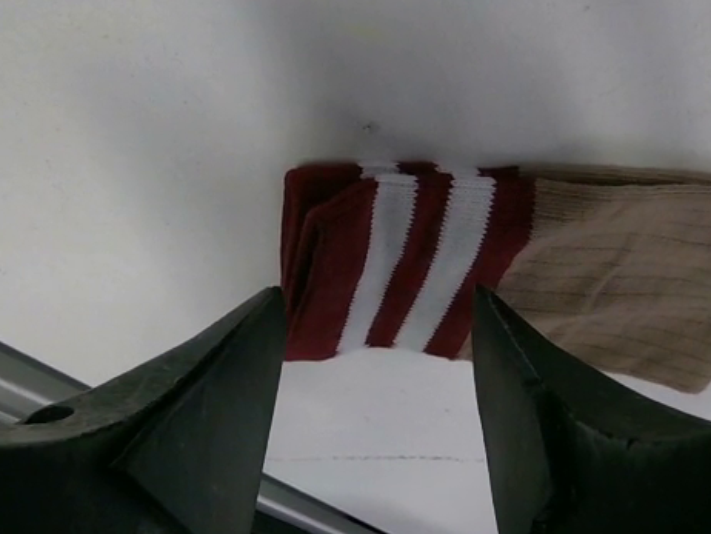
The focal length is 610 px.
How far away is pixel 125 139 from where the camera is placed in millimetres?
136

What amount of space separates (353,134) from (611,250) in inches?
3.07

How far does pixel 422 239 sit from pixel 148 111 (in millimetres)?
69

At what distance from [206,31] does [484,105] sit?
0.195ft

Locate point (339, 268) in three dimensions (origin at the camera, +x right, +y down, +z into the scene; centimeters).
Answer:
(-0.4, 0.0, 15.2)

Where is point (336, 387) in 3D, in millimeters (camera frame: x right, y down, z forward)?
(-7, 43, 223)

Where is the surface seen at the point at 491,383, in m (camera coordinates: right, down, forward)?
(0.026, 0.022, 0.114)

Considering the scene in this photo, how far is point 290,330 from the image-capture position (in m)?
0.165

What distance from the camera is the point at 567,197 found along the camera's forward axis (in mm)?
141

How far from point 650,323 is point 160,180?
148 millimetres

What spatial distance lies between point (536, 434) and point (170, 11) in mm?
97

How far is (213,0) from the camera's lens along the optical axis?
11.1cm

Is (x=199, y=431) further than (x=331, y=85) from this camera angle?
No

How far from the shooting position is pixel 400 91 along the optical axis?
0.127 metres

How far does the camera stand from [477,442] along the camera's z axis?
0.264 meters

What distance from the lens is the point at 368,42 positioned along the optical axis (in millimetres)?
118

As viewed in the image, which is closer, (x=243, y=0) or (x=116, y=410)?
(x=116, y=410)

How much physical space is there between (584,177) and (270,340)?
0.084m

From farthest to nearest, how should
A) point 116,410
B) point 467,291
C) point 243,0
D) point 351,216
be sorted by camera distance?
point 467,291 > point 351,216 > point 243,0 > point 116,410

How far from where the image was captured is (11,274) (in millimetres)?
170

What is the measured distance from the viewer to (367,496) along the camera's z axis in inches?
12.11

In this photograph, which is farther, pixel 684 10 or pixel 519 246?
pixel 519 246

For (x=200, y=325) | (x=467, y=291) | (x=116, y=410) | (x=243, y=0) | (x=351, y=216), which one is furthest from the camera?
(x=200, y=325)
